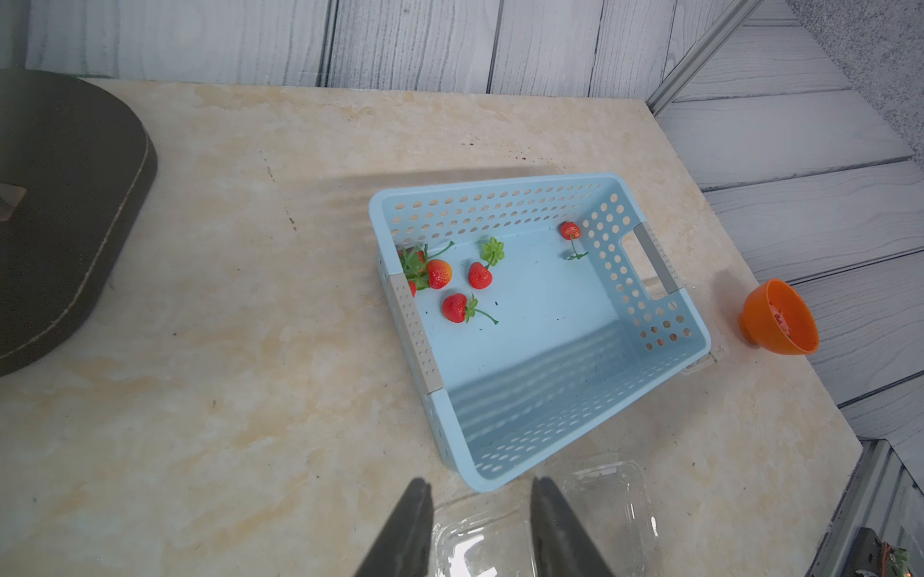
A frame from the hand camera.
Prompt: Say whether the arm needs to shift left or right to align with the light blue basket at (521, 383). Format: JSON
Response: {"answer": "right"}

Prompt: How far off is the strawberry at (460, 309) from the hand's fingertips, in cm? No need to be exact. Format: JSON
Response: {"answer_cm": 21}

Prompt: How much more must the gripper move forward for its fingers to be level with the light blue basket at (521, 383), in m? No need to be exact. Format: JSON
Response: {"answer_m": 0.18}

